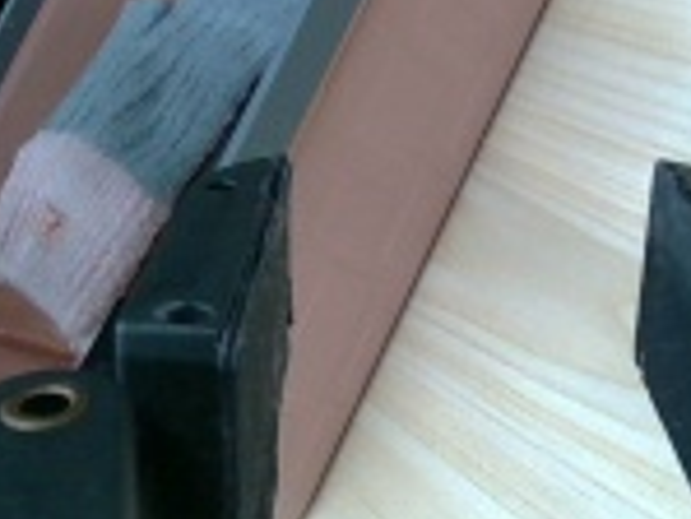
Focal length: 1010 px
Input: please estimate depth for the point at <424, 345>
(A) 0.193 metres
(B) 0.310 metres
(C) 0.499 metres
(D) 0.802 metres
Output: (B)
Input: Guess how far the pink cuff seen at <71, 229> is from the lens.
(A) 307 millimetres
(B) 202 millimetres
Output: (A)
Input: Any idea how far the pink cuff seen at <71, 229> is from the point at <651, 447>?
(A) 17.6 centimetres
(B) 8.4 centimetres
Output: (A)
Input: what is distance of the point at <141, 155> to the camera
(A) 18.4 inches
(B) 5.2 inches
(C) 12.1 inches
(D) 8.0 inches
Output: (C)
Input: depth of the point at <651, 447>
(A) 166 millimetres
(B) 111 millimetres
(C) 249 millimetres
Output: (C)
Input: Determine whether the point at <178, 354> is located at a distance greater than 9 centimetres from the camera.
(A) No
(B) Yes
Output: (A)
